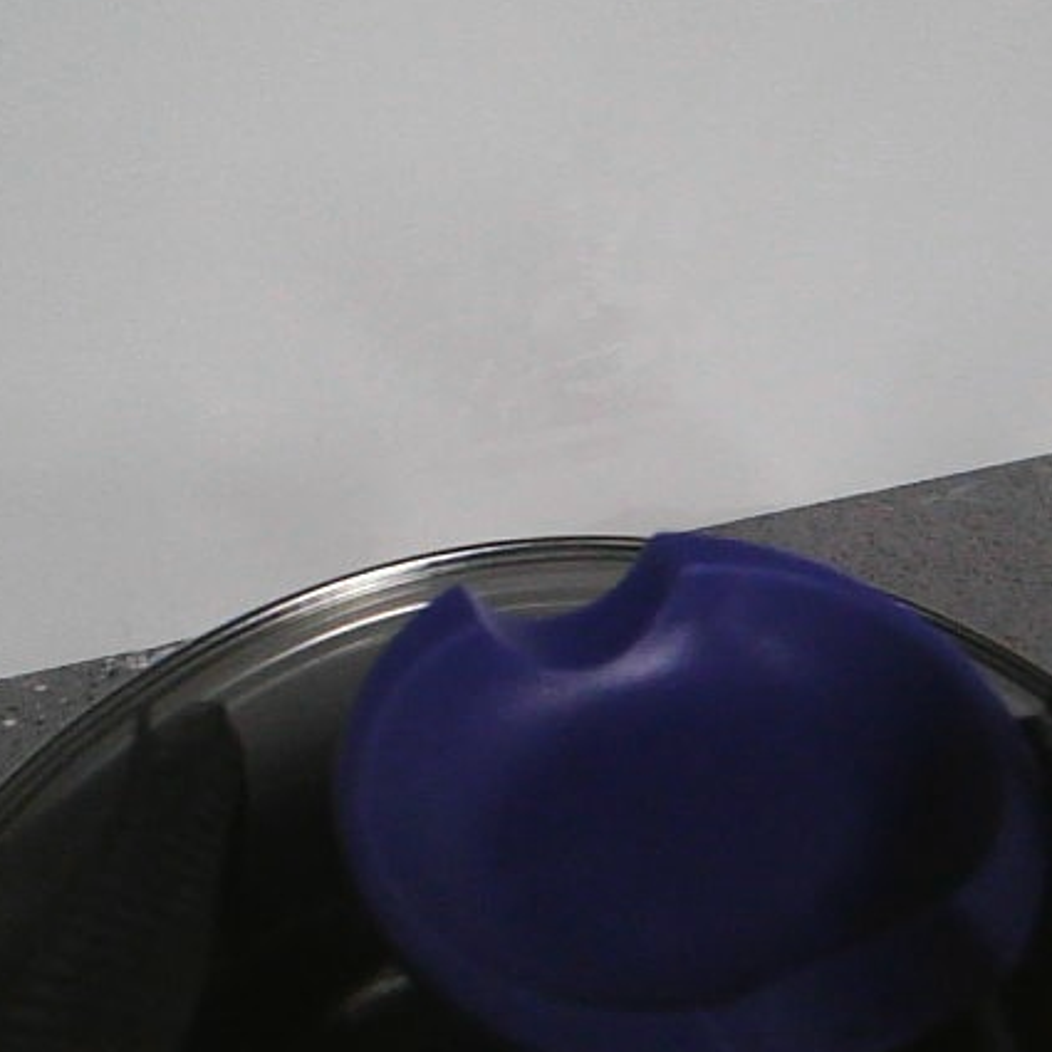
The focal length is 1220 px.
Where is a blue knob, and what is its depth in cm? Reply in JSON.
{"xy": [701, 830], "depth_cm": 11.1}
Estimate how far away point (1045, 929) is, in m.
0.10
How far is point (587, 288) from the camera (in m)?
0.38
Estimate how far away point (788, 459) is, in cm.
44.7
